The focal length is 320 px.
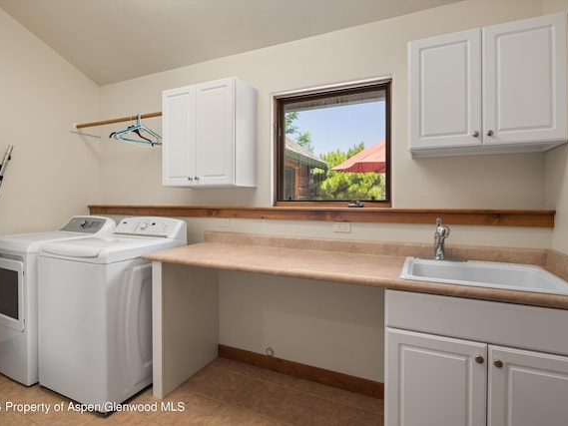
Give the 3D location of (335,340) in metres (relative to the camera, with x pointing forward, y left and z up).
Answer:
(2.11, -0.34, -0.85)

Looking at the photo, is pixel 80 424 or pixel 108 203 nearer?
pixel 80 424

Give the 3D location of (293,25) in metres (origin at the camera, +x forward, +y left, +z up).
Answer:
(2.14, -0.07, 1.27)

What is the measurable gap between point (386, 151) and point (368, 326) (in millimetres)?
1134

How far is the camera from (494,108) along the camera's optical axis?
4.82 feet

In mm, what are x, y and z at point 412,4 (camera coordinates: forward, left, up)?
(1874, -761, 1233)

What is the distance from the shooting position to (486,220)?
5.80ft

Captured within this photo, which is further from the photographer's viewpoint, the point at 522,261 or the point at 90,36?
the point at 90,36

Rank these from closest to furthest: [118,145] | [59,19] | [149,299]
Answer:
[149,299], [59,19], [118,145]

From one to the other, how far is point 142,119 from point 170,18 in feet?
2.84

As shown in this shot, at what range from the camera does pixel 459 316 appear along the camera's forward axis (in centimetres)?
122

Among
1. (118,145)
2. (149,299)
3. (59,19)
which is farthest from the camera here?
(118,145)

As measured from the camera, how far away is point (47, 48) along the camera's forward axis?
2.75m

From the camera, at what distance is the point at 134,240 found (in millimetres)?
2156

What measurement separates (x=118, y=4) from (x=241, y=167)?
1.46m

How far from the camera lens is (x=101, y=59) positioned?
2813 mm

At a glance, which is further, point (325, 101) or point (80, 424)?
point (325, 101)

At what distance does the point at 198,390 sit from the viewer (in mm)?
2050

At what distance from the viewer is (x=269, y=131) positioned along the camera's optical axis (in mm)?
2352

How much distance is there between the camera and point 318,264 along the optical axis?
168cm

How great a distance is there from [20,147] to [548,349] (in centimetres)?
352

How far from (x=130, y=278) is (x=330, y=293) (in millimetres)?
1264

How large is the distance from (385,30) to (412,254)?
1.40m
